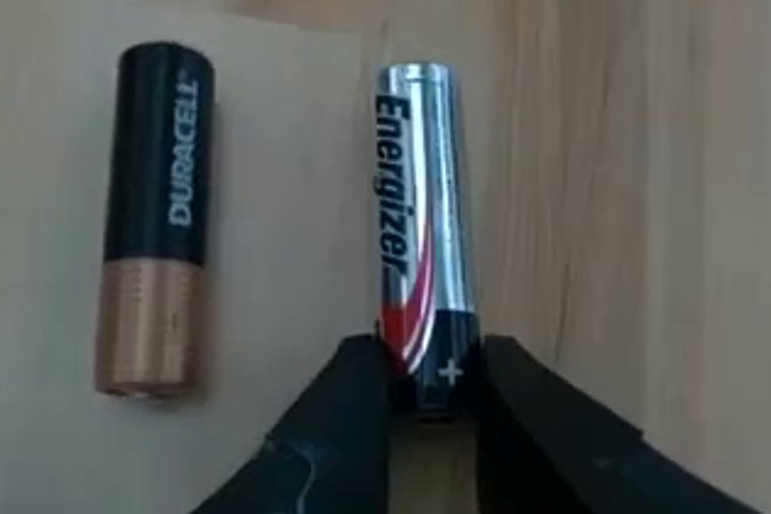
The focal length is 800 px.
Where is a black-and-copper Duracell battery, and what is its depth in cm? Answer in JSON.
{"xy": [160, 216], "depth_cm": 10.5}
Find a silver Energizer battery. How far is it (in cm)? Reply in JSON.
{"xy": [419, 260], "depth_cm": 10.5}
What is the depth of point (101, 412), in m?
0.108
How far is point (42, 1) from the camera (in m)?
0.127
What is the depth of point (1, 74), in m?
0.122
